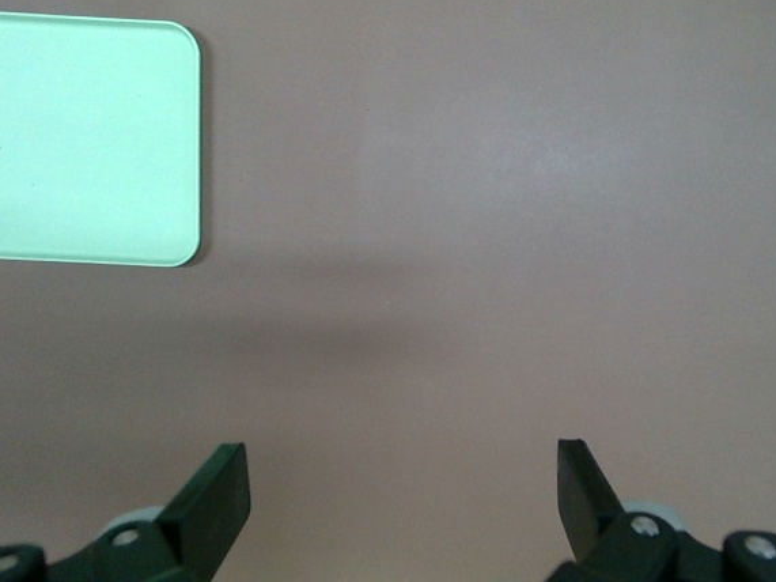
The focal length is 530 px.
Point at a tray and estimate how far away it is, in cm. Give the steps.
Position in the image: (98, 91)
Edge pixels: (99, 18), (99, 261)
Apparent size = 261 - 18 = 243 px
Real size ≈ 26.5 cm
Distance from the camera = focal length × real size / apparent size = 530 × 26.5 / 243 = 57.8 cm
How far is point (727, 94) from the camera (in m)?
0.568
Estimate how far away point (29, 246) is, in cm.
58.7
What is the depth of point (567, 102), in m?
0.570
